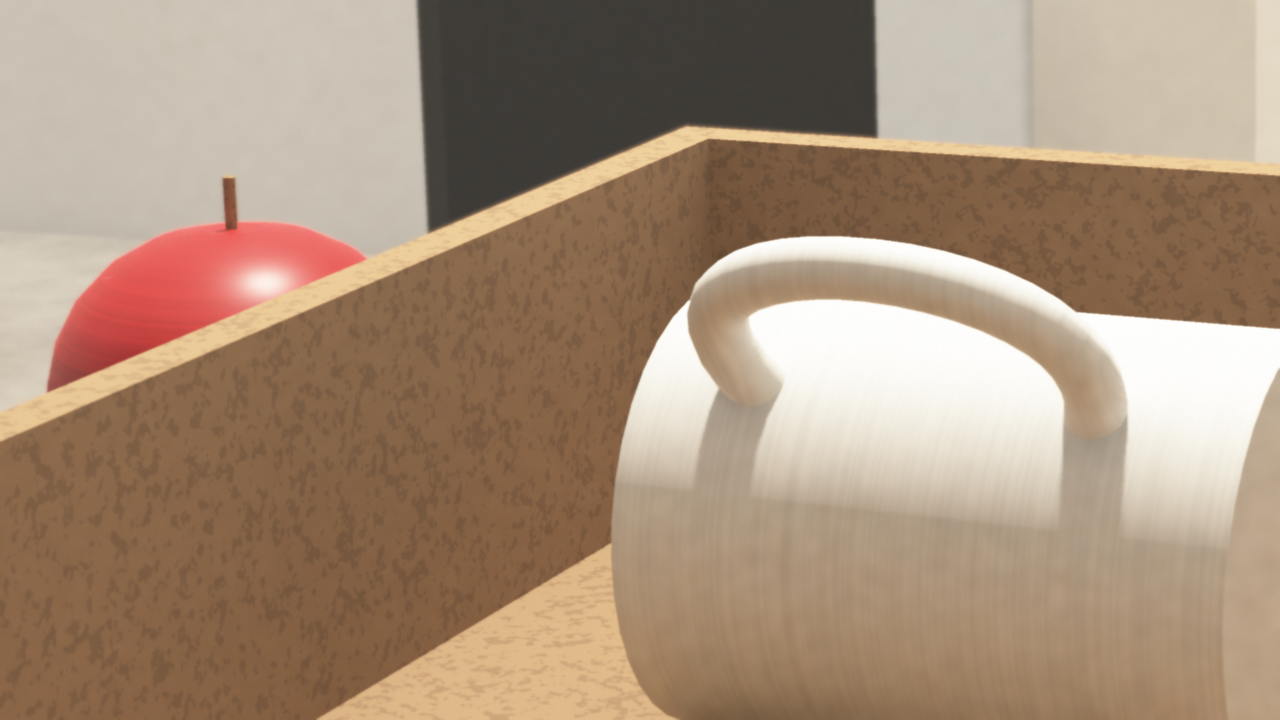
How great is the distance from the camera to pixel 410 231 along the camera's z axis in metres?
4.39

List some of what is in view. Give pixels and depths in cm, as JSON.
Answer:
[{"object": "mug", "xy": [945, 500], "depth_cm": 61.7}]

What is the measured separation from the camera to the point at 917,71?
13.479ft

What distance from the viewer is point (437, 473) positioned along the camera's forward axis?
71.8cm

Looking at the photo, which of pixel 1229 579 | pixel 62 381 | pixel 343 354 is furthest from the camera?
pixel 62 381

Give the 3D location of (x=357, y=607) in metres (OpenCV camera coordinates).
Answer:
(-0.050, 0.043, 0.696)

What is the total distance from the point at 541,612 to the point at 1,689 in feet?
0.52

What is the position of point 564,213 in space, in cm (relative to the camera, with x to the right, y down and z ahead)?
(-1.4, -2.8, 75.3)

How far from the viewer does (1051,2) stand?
3.54 m

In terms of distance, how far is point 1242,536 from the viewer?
1.973ft

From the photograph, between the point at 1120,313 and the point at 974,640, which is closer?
the point at 974,640

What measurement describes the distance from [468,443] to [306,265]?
0.05 meters

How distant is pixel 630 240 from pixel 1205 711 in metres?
0.21

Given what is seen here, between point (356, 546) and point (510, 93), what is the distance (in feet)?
9.06

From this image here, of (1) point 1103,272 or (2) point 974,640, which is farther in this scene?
(1) point 1103,272

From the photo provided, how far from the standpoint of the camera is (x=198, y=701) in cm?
65.2

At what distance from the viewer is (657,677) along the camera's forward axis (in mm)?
652

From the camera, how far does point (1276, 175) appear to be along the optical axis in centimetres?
75.2
